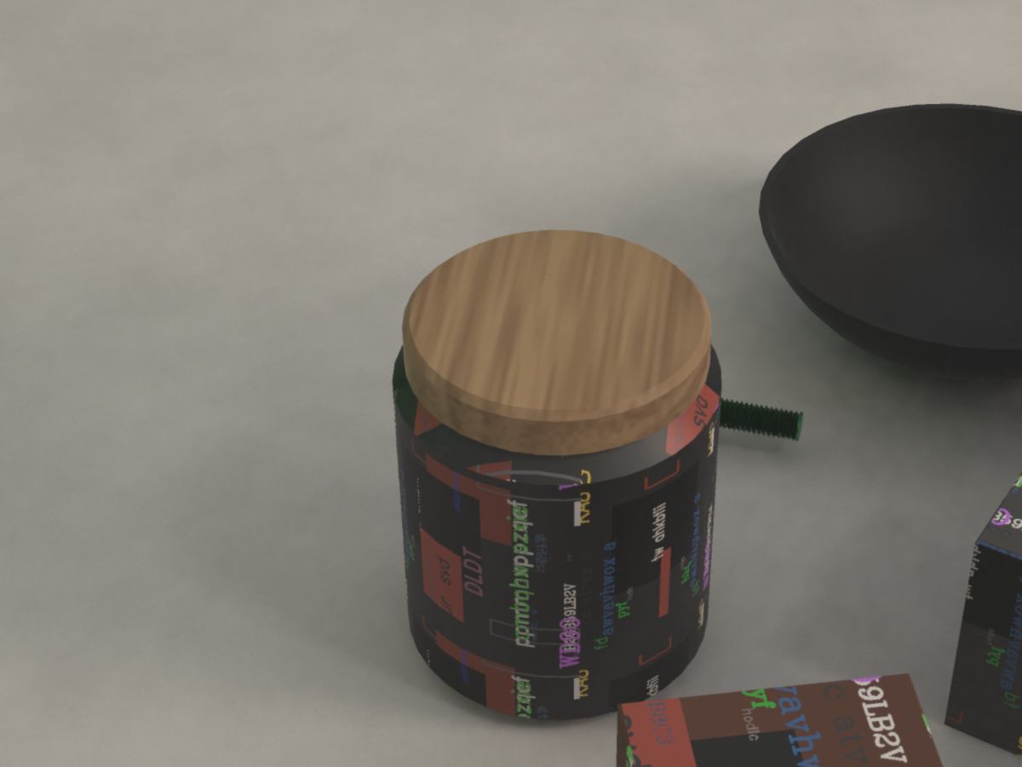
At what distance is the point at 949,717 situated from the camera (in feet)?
1.913

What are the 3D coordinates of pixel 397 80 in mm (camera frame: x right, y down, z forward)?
(-46, -123, 857)

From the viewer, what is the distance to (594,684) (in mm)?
575

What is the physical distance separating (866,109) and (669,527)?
33.4cm

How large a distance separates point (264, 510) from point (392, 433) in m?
0.053

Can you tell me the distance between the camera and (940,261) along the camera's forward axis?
748mm

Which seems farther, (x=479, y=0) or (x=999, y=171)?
(x=479, y=0)

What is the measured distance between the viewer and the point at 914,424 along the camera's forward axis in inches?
26.99

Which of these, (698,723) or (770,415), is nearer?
(698,723)

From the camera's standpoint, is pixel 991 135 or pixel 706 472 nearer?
pixel 706 472

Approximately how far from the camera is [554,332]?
0.542 m

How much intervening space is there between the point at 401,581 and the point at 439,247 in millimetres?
172

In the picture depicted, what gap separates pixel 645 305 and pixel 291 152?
30.0cm

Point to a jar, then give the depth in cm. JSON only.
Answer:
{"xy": [557, 471], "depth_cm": 52.7}

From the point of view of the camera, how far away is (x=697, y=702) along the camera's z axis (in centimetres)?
50.5

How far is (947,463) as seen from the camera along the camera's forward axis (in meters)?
0.671

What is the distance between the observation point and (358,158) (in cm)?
81.3

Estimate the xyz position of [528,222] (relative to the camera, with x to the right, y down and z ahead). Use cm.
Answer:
(0.6, -6.0, 77.8)
